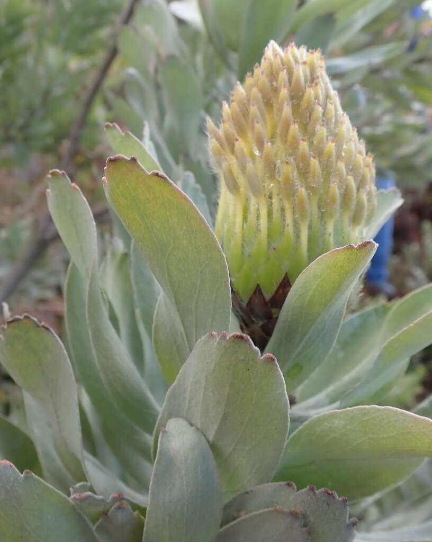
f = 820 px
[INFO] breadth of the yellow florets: 5.7cm
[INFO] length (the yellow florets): 8.9cm
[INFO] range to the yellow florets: 28.2cm
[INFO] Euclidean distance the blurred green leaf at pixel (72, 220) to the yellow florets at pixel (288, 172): 7.8cm
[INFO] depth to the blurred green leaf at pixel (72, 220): 29.2cm
